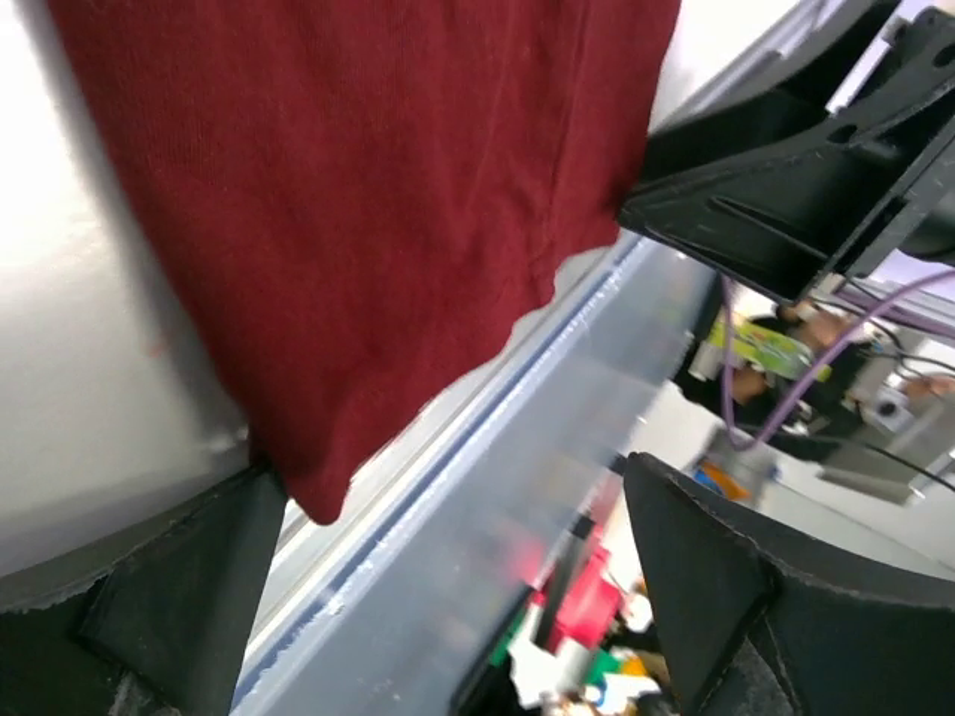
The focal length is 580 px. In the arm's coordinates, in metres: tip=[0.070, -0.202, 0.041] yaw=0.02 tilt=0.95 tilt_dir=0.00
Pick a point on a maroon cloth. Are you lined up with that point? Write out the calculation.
Maroon cloth: pixel (363, 179)
Where the gripper would land if it went straight down: (370, 405)
Error right in the picture ~ 0.014 m
Error up in the picture ~ 0.061 m
Picture right, in the arm's axes = (cos(yaw), sin(yaw)) = (cos(0.02), sin(0.02)) = (1.000, 0.020)
Picture up, in the arm's axes = (-sin(yaw), cos(yaw)) = (-0.020, 1.000)
Move = error right * picture right + error up * picture up = 0.014 * (1.000, 0.020) + 0.061 * (-0.020, 1.000) = (0.013, 0.061) m
Target = tip + move = (0.070, -0.202) + (0.013, 0.061) = (0.083, -0.141) m
Distance to move = sqrt(0.013**2 + 0.061**2) = 0.062 m
Lined up (within 0.02 m)? 0.062 >= 0.02, so no
